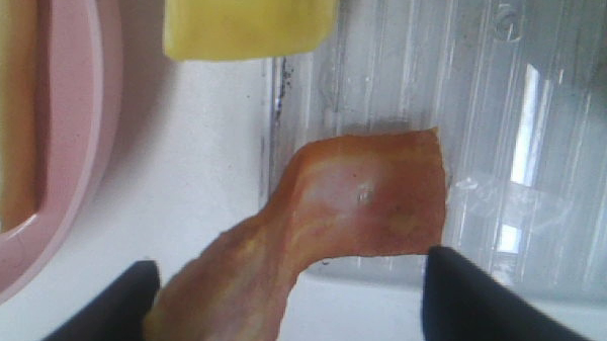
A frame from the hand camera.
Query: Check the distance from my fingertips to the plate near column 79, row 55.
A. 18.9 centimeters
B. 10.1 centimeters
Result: B
